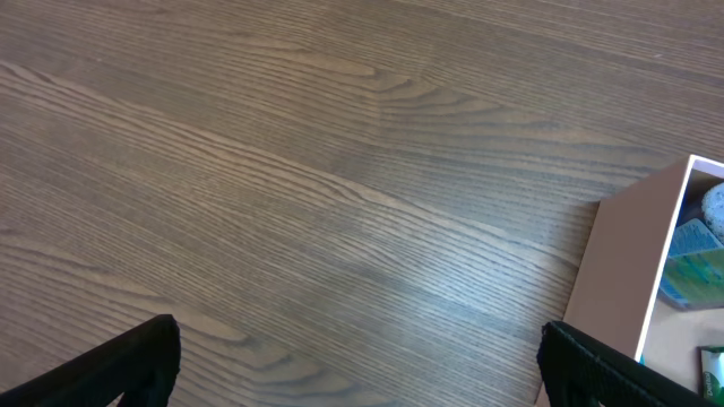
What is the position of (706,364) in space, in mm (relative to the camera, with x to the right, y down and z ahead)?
(257, 120, 273)

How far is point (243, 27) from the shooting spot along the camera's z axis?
407mm

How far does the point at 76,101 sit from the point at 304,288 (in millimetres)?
331

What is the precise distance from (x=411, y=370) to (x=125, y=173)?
0.33 m

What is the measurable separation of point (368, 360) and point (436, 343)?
5.8cm

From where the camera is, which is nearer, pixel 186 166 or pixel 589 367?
pixel 589 367

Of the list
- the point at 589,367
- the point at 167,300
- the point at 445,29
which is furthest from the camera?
the point at 445,29

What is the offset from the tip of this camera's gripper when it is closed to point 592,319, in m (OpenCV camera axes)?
(0.162, 0.047, 0.162)

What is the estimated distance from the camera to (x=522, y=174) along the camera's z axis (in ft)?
1.10

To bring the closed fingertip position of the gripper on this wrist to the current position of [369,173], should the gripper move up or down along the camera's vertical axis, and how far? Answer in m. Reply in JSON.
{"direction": "up", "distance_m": 0.063}

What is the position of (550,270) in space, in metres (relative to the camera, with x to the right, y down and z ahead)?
(0.159, 0.056, 0.311)

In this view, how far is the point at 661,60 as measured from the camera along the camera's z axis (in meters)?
0.36

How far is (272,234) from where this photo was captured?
339 millimetres

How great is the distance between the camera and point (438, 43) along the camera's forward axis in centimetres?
38.1

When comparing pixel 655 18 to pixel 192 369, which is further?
pixel 655 18

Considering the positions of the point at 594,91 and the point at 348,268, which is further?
the point at 594,91

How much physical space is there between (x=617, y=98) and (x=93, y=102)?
0.54 m

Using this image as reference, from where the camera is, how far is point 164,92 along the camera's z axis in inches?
15.38

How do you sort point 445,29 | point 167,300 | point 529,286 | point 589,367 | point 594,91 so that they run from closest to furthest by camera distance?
1. point 589,367
2. point 529,286
3. point 167,300
4. point 594,91
5. point 445,29

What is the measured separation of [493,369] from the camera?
0.965 ft

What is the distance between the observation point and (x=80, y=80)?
404 mm

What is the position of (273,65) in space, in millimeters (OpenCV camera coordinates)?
(-96, -149, 390)

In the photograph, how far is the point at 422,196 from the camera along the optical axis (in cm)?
33.7

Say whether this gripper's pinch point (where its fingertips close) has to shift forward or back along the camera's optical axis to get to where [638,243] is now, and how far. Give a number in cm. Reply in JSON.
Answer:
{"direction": "forward", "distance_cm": 14.5}

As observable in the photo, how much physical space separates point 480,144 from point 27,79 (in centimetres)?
50.0

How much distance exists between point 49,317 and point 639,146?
0.57 meters

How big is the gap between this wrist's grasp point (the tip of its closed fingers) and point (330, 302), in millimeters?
230
